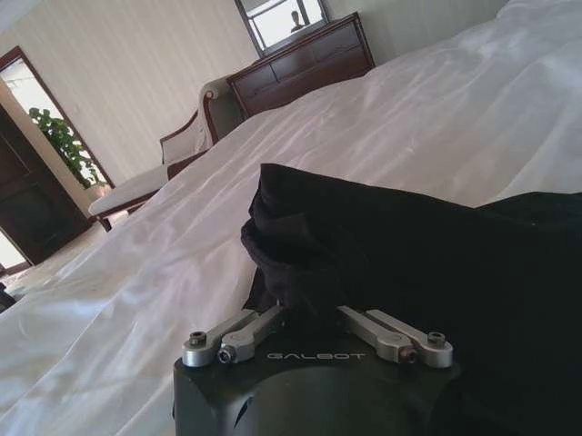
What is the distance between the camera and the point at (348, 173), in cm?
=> 50 cm.
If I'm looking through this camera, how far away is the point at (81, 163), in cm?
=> 533 cm.
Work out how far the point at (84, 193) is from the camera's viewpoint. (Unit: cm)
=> 498 cm.
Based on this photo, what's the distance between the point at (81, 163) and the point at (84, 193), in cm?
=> 64 cm.
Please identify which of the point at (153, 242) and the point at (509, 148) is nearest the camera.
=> The point at (509, 148).
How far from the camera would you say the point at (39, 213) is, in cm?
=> 419 cm.
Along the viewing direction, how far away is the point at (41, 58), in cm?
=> 370 cm.
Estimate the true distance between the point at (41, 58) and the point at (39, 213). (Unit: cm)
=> 173 cm.
